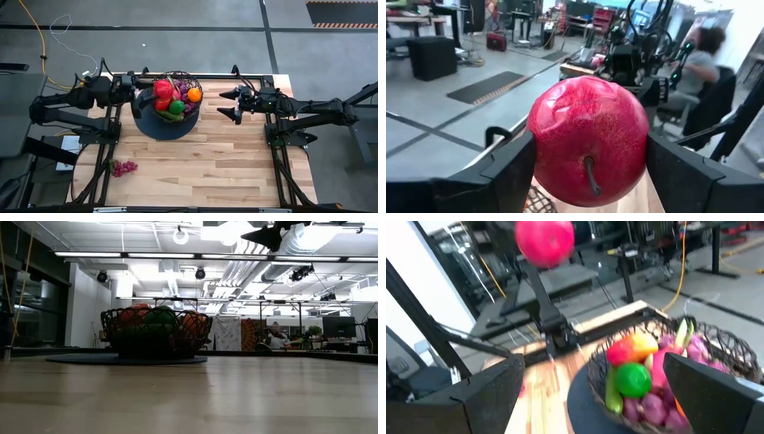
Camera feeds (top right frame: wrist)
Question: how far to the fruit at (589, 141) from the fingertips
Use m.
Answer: 0.015 m

